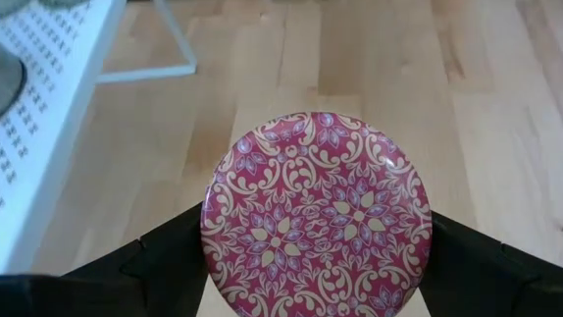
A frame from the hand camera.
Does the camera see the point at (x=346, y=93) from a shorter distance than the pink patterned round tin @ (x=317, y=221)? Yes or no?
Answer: no
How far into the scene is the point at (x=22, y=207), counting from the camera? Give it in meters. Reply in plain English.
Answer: The point at (x=22, y=207) appears at a camera distance of 0.17 m.
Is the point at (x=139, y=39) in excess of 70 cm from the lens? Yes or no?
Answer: no
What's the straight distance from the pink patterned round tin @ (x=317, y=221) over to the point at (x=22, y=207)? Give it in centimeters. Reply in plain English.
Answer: The distance of the pink patterned round tin @ (x=317, y=221) from the point at (x=22, y=207) is about 17 cm.
